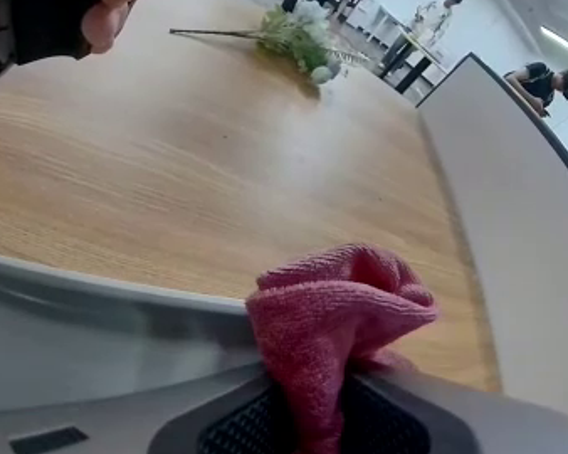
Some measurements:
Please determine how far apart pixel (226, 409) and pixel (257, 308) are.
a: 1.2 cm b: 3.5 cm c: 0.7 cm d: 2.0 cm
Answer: b
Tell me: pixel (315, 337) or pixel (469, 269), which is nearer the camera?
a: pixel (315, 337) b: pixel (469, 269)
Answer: a
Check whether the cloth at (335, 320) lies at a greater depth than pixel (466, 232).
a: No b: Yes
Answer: a
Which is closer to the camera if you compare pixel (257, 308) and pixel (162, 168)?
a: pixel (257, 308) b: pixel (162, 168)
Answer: a
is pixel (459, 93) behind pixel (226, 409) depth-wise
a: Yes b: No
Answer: a
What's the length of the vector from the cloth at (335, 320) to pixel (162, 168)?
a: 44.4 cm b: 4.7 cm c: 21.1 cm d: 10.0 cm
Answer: c
